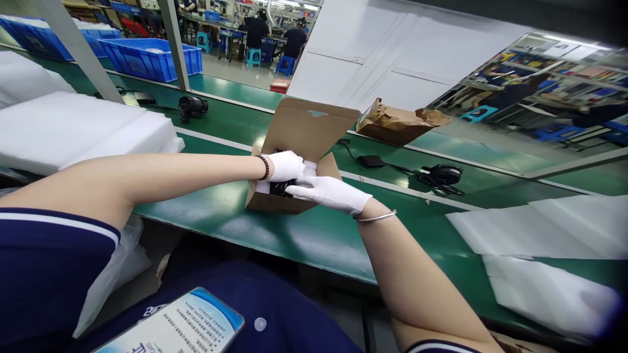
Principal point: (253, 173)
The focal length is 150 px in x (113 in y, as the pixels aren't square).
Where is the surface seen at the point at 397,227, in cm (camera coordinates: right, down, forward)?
(19.3, 9.6, 20.4)

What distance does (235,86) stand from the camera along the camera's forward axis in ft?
14.519

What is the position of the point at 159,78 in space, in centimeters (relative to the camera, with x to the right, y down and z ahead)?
(-53.3, -71.6, 86.3)

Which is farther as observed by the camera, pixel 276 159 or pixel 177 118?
pixel 177 118

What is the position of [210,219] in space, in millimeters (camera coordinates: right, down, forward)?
(-116, 163, 410)

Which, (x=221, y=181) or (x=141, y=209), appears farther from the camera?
(x=141, y=209)

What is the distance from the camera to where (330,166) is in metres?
0.354

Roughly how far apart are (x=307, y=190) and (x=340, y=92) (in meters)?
1.853

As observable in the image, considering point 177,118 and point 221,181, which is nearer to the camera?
point 221,181

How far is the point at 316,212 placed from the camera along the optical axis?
42.8cm

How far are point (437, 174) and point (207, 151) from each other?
0.961 meters

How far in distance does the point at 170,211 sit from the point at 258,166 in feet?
1.032

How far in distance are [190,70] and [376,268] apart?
4.848ft

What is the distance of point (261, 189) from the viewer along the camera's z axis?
0.320 m

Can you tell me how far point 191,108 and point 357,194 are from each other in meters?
0.735

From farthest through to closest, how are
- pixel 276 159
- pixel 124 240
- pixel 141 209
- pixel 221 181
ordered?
pixel 124 240 → pixel 141 209 → pixel 276 159 → pixel 221 181

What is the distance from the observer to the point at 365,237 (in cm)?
23.6

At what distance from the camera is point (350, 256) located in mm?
387

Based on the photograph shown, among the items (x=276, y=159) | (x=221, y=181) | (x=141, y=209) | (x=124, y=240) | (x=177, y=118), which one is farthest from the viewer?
(x=177, y=118)

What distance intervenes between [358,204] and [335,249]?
0.281 m

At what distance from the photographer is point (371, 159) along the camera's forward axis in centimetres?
65.9

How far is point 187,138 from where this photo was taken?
21.71 inches

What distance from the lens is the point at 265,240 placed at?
0.398 meters
